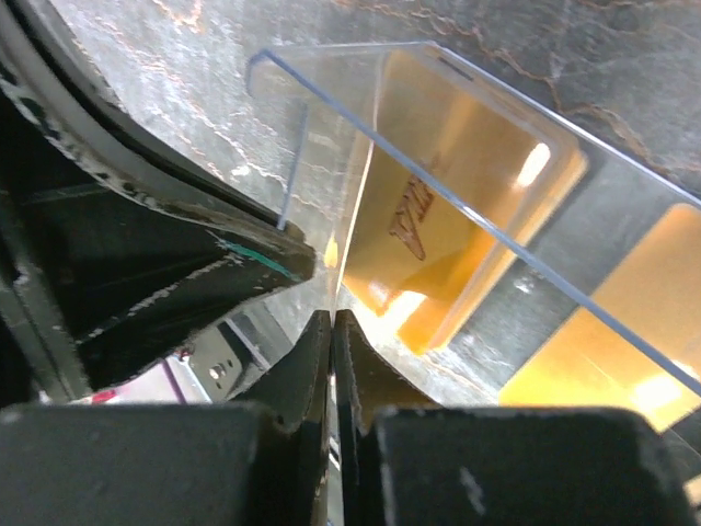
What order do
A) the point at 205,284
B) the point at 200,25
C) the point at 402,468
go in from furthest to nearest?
1. the point at 200,25
2. the point at 205,284
3. the point at 402,468

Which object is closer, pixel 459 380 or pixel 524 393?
pixel 524 393

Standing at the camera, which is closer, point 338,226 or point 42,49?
point 42,49

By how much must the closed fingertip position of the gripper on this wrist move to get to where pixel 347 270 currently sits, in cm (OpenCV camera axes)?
(0.4, -1.5, 4.8)

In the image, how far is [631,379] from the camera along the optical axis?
13.4 centimetres

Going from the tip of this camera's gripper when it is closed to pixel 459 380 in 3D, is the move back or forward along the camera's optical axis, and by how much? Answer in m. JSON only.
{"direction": "forward", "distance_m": 0.033}

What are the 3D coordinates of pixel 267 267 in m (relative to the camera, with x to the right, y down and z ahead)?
(-0.027, 0.002, 0.152)

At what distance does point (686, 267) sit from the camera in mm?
116

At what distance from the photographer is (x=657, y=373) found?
12.9 cm

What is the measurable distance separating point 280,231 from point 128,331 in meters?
0.053

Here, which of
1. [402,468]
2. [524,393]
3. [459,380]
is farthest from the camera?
[459,380]

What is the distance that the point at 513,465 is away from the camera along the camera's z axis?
3.2 centimetres

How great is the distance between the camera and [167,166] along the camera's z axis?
4.84 inches

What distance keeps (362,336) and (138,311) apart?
6.2cm

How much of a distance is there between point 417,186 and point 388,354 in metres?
0.082

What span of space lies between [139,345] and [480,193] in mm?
110

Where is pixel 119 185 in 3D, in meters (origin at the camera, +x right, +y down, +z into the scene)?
(-0.047, -0.016, 0.096)

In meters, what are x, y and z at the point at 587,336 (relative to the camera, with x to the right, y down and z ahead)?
(0.069, 0.022, 0.140)

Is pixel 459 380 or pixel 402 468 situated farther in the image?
pixel 459 380

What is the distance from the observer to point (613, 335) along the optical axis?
0.134 meters

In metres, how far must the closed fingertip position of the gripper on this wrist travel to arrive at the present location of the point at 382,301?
0.041

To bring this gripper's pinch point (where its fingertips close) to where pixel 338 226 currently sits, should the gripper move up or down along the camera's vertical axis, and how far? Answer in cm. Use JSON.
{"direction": "up", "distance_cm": 3.3}

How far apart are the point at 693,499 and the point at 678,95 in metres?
0.110

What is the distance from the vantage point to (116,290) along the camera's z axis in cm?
12.1

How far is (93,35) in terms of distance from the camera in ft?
1.028

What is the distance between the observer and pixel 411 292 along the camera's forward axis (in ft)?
0.579

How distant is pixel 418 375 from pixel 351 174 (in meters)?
0.087
